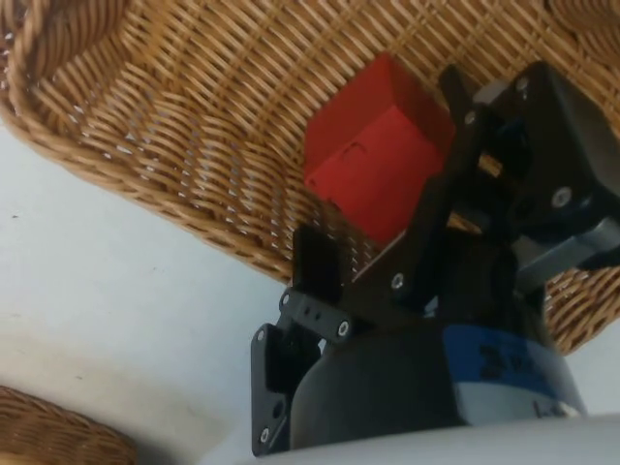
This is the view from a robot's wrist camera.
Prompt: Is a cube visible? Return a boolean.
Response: True

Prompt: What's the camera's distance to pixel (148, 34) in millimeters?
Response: Pixel (148, 34) is at a depth of 255 mm.

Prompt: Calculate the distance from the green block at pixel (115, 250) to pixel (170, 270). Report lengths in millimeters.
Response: This photo doesn't show any green block.

